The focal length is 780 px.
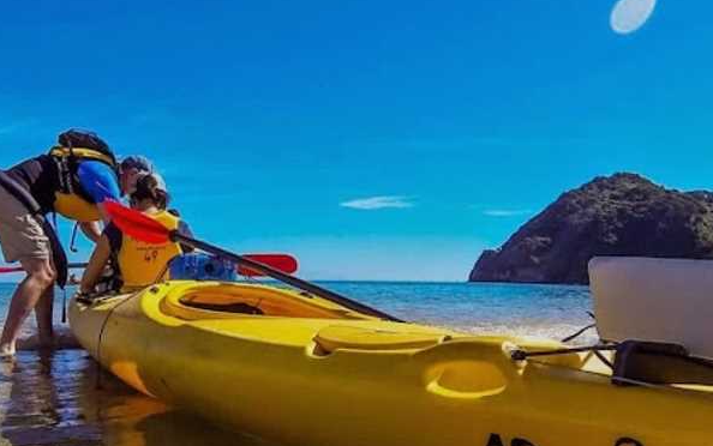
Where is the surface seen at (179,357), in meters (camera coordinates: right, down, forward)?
(-0.74, 0.57, 3.24)

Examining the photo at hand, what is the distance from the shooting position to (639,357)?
1.80m

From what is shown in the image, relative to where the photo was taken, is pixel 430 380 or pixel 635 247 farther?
pixel 635 247

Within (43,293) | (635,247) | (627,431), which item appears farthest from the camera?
(635,247)

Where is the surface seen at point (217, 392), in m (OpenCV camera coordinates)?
(-0.52, 0.64, 2.92)

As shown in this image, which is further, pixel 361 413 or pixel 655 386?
pixel 361 413

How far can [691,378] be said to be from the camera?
1.78 m

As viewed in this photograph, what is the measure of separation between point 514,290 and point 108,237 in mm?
34754

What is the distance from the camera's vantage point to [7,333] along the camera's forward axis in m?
5.74

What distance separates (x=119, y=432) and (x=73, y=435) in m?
0.19

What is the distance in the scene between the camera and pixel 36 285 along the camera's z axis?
5.63 metres

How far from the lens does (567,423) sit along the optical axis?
1.80 metres

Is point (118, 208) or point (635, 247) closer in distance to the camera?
point (118, 208)

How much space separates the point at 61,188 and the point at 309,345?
384 cm

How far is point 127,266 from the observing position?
4.89 m

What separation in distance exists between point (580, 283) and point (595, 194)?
1057 centimetres

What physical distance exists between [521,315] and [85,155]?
9.40 meters

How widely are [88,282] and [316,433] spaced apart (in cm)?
316

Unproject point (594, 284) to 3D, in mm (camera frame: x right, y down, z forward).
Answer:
(544, 141, 1814)

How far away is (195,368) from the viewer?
3.09 meters

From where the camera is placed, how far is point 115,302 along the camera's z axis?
4410mm

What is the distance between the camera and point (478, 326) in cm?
1063

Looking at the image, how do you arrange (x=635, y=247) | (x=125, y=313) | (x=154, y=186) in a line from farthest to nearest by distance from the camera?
(x=635, y=247) → (x=154, y=186) → (x=125, y=313)
